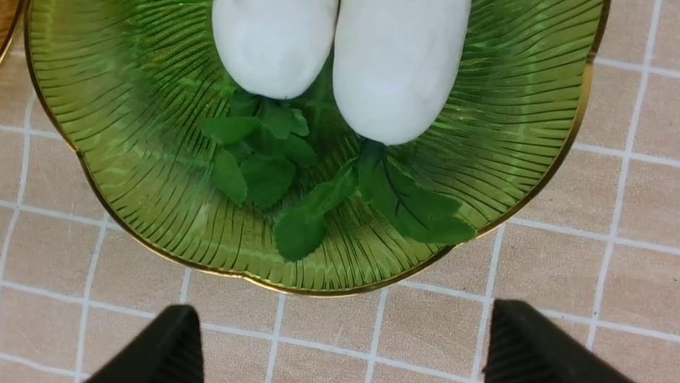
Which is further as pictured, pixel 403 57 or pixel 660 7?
pixel 660 7

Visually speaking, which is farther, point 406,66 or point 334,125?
point 334,125

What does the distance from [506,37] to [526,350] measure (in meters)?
0.239

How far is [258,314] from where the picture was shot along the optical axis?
327 millimetres

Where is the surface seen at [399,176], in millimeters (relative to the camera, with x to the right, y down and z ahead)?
(28, -7, 304)

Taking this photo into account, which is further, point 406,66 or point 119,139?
point 119,139

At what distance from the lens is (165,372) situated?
0.095 m

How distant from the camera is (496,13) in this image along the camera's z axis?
0.312m

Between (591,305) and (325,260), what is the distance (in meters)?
0.128

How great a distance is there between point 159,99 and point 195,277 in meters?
0.091

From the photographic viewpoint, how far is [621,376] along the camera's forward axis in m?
0.089

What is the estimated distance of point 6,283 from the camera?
0.335m

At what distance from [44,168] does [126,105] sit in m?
0.058

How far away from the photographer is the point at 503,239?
1.041 feet

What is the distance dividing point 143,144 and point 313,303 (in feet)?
0.376

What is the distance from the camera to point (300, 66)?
0.283 meters

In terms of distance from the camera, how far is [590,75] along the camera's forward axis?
10.85 inches

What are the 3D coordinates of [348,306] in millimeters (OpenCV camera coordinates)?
(4, 57, 325)

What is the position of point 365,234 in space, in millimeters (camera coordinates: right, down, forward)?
(12, 20, 306)

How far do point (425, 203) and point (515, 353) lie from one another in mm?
194

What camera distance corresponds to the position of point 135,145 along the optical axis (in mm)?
316
